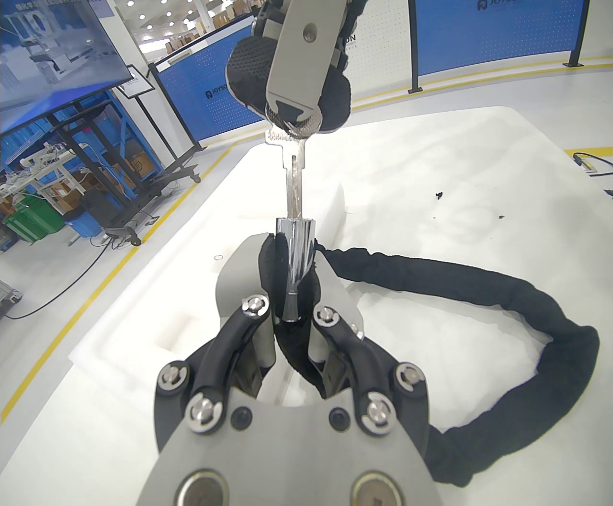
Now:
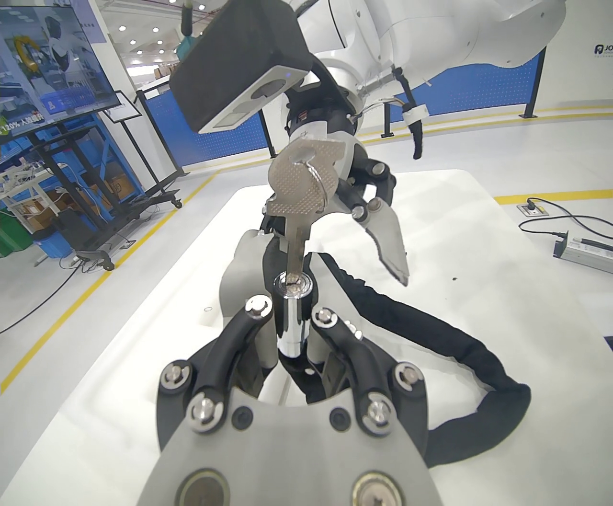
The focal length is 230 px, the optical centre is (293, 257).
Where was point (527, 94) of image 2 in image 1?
[572, 39]
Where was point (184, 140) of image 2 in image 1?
[199, 113]
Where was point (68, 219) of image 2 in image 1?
[94, 198]
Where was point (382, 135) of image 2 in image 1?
[409, 90]
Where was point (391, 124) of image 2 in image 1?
[419, 77]
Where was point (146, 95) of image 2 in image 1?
[158, 67]
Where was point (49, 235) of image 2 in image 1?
[79, 215]
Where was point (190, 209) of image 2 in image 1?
[209, 183]
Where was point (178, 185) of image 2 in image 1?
[196, 160]
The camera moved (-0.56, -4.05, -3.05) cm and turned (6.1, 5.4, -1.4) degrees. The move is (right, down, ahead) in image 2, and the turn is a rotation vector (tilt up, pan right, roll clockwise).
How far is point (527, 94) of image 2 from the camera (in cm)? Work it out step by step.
Same point in image 1: (572, 39)
Lens distortion: too large to triangulate
Depth ≈ 212.2 cm
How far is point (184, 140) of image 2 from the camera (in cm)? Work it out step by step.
Same point in image 1: (199, 113)
Lens distortion: small
Corrected for the turn = (199, 113) rotated by (-6.1, -5.4, 1.4) degrees = (182, 138)
Shift in x = 182 − 184 = -2 px, too small to triangulate
Depth ≈ 310.7 cm
